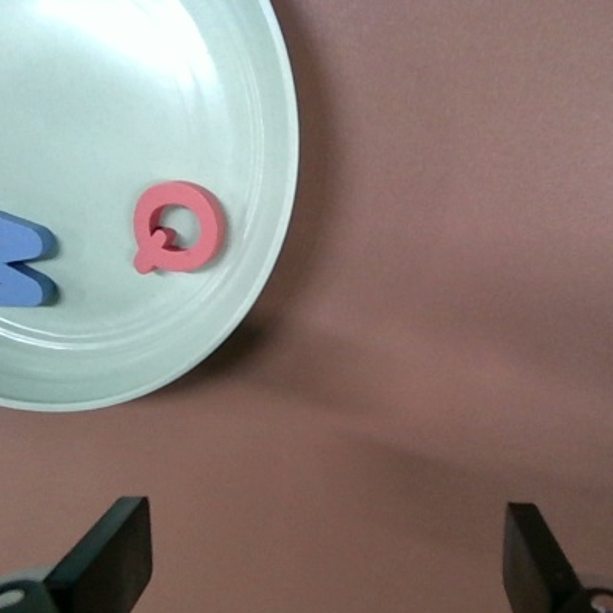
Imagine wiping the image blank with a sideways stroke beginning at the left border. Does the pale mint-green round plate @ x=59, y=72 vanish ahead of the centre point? Yes
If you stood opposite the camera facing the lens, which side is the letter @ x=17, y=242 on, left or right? Right
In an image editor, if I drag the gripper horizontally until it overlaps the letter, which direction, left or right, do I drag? Left
